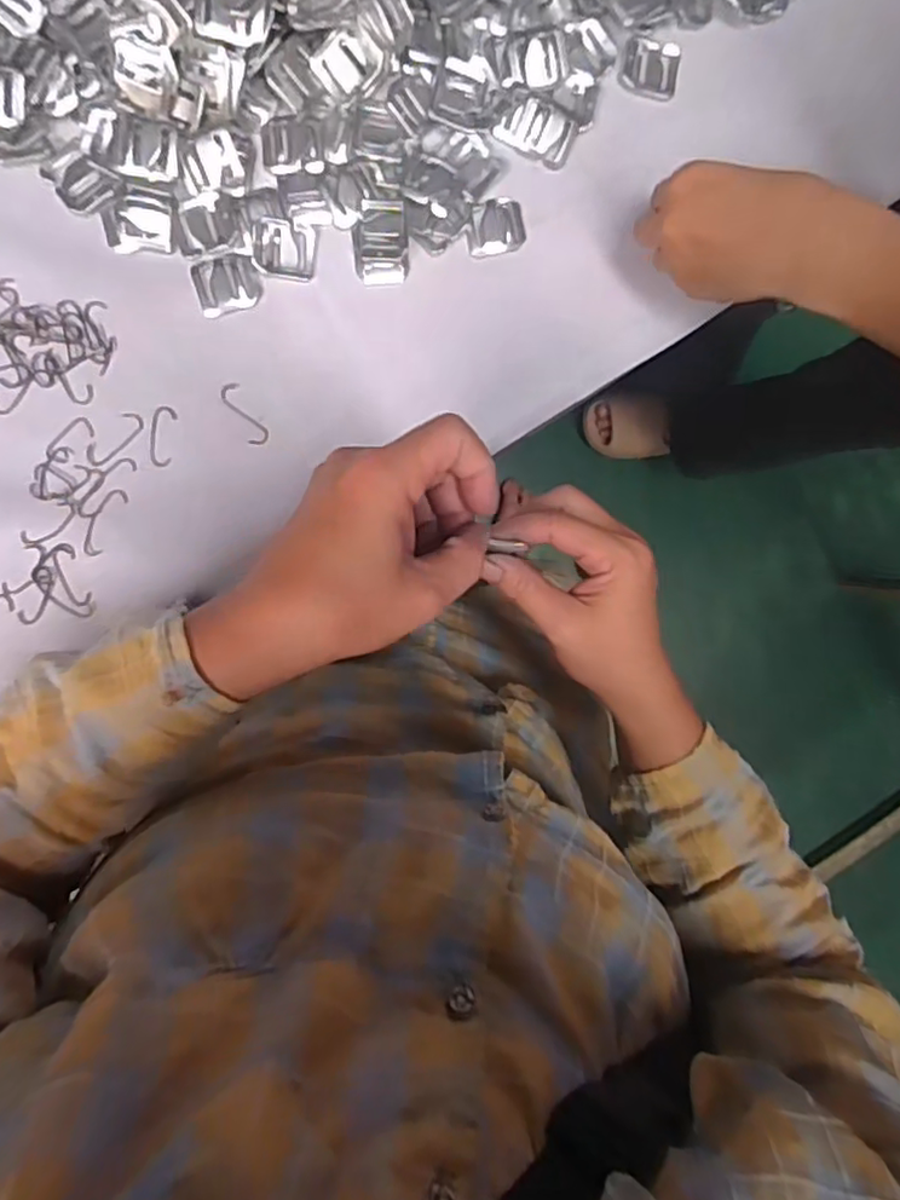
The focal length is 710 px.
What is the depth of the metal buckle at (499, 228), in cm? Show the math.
Endpoints: (465, 231), (526, 231)
True span ≈ 3.6 cm
Span in the image = 526 − 465 = 61 px
Depth = focal length × true span / span in the image = 710 × 3.6 / 61 = 41.9 cm
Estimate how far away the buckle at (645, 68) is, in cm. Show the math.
Endpoints: (656, 40), (643, 96)
True span ≈ 3.5 cm
Span in the image = √((656 − 643)² + (96 − 40)²) = 57 px
Depth = focal length × true span / span in the image = 710 × 3.5 / 57 = 43.6 cm
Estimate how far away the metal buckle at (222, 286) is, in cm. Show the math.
Endpoints: (195, 291), (260, 275)
True span ≈ 3.8 cm
Span in the image = √((260 − 195)² + (291 − 275)²) = 67 px
Depth = focal length × true span / span in the image = 710 × 3.8 / 67 = 40.3 cm
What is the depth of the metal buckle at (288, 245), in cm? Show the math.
Endpoints: (253, 248), (317, 248)
True span ≈ 3.7 cm
Span in the image = 317 − 253 = 64 px
Depth = focal length × true span / span in the image = 710 × 3.7 / 64 = 41.0 cm
